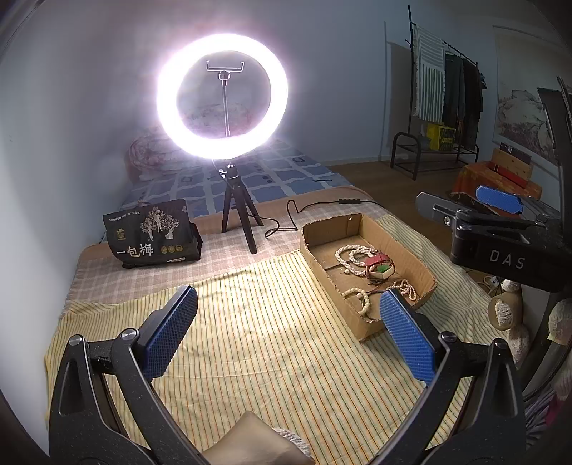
- In this picture, how far from the camera is the point at 372,238?
1: 48.2cm
2: 26.7cm
- 1
- please estimate depth for the striped yellow cloth at pixel 272,322
1: 138.6cm
2: 34.5cm
3: 277.7cm
4: 69.1cm
- 2
- distance camera the point at 326,39
1: 545.4cm
2: 342.1cm
3: 134.6cm
4: 214.6cm
- 3
- I need to know: is the black printed bag at pixel 150,233 nearer the camera than the shallow cardboard box at pixel 372,326 is?
1: Yes
2: No
- 2
